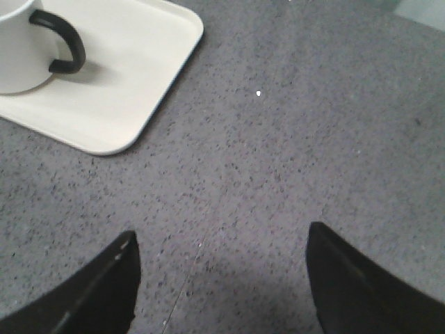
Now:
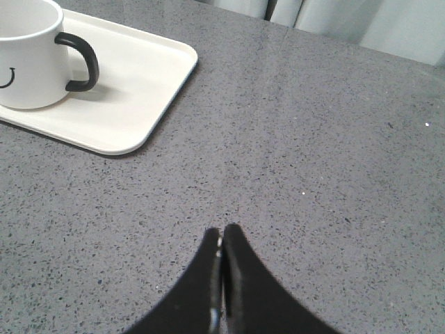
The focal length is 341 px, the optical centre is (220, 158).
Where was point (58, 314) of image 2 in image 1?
out of view
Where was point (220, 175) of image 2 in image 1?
[219, 181]
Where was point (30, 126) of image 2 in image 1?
[11, 117]
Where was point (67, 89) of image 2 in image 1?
[50, 70]
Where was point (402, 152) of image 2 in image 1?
[427, 157]
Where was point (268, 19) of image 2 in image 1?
out of view
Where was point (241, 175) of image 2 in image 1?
[242, 181]
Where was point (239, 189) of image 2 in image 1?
[239, 198]
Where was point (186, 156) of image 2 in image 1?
[183, 156]
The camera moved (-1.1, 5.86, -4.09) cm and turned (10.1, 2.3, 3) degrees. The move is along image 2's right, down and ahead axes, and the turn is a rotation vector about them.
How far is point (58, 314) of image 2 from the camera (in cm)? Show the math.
Same point in image 1: out of view, so can't triangulate
Depth by eye ≈ 24.4 cm
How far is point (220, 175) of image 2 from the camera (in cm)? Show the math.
Same point in image 1: (219, 181)
Lens distortion: small
Without the rotation = (219, 181) rotated by (-10.1, -2.3, -3) degrees = (208, 243)
Parallax in y = 243 − 175 = 68 px
Pixels from centre = 243 − 158 = 85 px
Depth = (focal length × move down − pixels from centre × move ahead) / parallax = (341 × 5.86 − 85 × (-4.09)) / 68 = (1998.26 − (-347.65)) / 68 = 2345.91 / 68 = 34.5 cm
